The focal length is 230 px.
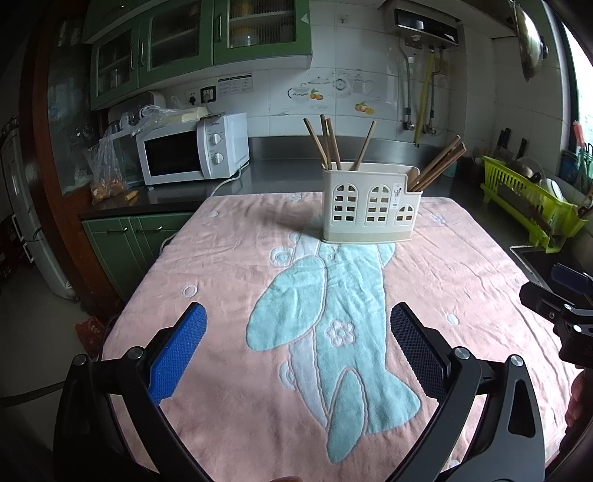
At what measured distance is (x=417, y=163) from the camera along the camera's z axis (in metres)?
1.092

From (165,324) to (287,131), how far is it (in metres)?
1.041

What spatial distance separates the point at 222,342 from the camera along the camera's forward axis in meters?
0.256

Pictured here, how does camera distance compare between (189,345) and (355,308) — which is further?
(355,308)

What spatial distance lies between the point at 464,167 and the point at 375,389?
1.164m

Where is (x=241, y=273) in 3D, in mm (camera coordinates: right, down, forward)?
(-94, 55, 366)

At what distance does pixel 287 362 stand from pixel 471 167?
3.851 ft

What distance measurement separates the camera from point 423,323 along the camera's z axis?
26.8 centimetres

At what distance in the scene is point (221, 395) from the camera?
195mm

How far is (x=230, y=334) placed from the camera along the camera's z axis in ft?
0.875

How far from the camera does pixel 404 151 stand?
3.504 feet

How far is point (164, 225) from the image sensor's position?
2.419ft

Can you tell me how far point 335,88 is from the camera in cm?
93.1

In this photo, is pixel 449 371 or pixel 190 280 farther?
pixel 190 280

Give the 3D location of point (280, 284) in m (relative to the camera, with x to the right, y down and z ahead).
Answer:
(-0.029, 0.068, 0.344)

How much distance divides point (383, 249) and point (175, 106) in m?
1.114

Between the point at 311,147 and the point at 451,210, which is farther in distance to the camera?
the point at 311,147
